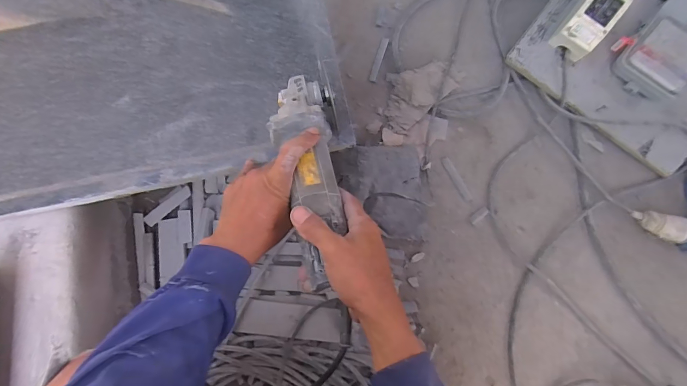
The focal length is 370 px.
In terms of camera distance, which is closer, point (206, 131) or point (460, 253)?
point (206, 131)

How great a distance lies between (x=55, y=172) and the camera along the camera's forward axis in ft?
1.77

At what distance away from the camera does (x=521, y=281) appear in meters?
0.70

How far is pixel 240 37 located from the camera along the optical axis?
0.57 m

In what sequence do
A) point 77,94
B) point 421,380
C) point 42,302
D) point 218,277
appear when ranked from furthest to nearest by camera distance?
point 77,94 > point 42,302 > point 218,277 > point 421,380

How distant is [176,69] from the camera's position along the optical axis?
55.3 centimetres

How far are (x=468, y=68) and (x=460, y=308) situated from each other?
50.5 cm

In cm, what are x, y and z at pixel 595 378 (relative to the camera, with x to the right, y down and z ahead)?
(45.1, 33.2, 65.7)

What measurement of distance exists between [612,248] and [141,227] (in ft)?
3.00

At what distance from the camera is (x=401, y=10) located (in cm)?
83.1

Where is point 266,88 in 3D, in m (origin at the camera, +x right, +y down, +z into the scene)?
(-0.113, -0.153, 0.539)

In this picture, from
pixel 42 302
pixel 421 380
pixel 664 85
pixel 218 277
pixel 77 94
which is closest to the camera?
pixel 421 380

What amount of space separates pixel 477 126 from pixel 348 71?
303 mm

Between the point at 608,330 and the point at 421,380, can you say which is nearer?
the point at 421,380

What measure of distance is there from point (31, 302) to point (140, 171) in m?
0.23

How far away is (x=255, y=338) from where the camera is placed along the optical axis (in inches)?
26.39

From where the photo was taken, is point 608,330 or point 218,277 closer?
point 218,277

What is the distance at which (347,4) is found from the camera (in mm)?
834

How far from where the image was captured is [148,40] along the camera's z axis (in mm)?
570

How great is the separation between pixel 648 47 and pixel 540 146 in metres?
0.25

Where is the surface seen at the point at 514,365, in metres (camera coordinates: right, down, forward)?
(0.314, 0.315, 0.671)

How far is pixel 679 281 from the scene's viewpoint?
69.4cm

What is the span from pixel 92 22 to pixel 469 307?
81.1 centimetres
